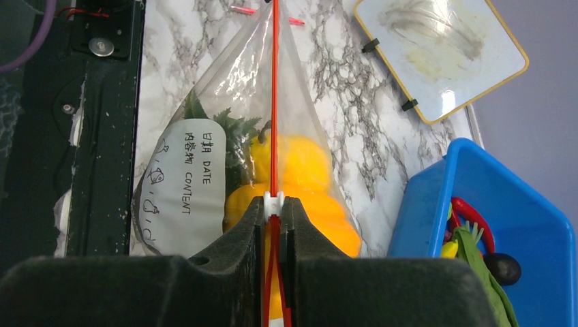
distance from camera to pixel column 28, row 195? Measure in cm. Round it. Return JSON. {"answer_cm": 33}
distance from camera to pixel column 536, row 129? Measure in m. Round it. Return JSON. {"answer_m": 0.61}
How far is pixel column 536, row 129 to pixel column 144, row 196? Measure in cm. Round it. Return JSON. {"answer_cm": 75}
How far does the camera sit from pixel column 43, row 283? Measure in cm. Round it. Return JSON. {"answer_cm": 3}
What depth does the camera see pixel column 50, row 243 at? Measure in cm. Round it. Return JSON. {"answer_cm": 33}
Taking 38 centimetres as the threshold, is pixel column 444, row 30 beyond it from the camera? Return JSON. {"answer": true}
